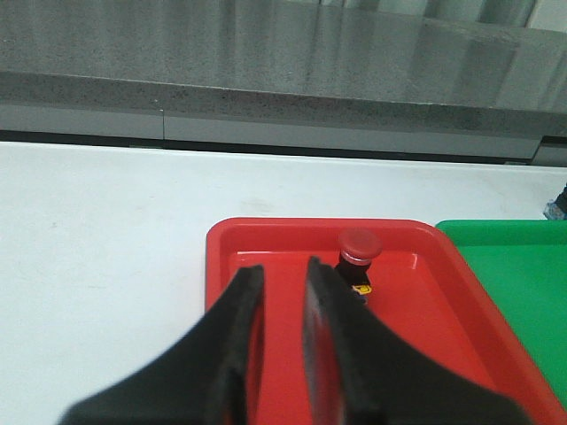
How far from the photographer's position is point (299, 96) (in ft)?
1.982

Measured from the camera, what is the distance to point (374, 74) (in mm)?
728

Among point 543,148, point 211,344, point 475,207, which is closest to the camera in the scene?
point 211,344

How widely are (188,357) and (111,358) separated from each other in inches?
12.54

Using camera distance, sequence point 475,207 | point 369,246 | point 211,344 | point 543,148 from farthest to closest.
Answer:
1. point 543,148
2. point 475,207
3. point 369,246
4. point 211,344

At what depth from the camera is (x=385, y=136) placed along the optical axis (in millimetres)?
662

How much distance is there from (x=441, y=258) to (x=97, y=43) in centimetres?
57.7

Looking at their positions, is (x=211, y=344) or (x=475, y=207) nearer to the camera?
(x=211, y=344)

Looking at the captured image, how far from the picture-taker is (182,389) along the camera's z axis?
0.063 metres

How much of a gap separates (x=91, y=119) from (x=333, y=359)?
0.598 m

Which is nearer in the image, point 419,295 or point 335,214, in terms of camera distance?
point 419,295

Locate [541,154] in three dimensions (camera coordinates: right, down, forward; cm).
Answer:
(41.8, -6.2, 71.1)

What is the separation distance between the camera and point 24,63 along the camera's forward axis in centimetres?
56.5

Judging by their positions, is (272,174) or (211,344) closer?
(211,344)

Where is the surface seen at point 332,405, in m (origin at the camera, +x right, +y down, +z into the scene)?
(0.008, 0.036, 0.075)

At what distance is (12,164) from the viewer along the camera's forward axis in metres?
0.547

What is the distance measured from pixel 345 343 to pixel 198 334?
0.027m

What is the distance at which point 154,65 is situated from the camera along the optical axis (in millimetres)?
623

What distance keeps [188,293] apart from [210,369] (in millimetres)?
359

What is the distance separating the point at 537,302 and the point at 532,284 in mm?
28

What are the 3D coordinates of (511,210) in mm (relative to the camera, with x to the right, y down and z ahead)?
(316, 24, 609)

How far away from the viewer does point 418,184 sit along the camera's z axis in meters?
0.638

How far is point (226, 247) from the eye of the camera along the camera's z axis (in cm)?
44.8
